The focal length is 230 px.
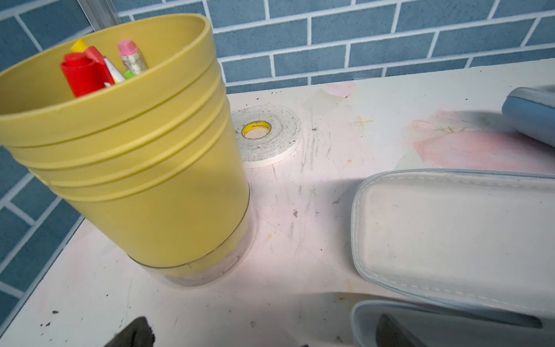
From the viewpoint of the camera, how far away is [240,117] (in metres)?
0.35

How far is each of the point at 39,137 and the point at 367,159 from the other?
0.854 ft

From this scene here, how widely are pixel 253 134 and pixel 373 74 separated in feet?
0.76

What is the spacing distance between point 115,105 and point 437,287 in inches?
8.44

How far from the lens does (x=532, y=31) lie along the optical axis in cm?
36.2

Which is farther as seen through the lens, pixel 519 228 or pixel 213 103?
pixel 519 228

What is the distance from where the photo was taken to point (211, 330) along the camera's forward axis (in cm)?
15.8

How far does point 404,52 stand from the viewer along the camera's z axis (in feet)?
1.25

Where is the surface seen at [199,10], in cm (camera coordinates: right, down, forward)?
(-11.5, -21.9, 34.0)

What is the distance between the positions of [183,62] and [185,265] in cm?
11.8

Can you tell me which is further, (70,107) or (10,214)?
(10,214)

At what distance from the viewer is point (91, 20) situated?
331 millimetres

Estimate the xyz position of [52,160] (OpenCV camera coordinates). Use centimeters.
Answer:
(-8.8, -0.5, 8.5)

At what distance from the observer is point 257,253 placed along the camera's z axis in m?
0.20

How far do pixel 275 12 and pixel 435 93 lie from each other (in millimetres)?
249

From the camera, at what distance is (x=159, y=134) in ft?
0.31

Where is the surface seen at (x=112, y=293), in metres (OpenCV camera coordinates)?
(-0.143, 0.097, 0.184)

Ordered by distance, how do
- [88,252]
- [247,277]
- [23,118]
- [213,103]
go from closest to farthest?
[23,118], [213,103], [247,277], [88,252]

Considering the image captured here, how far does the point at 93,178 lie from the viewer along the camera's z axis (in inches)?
3.69

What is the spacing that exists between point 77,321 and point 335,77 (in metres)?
0.43

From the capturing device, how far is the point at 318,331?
15.4 centimetres

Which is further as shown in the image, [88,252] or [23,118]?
[88,252]

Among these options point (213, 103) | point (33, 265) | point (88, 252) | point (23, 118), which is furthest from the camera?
point (33, 265)
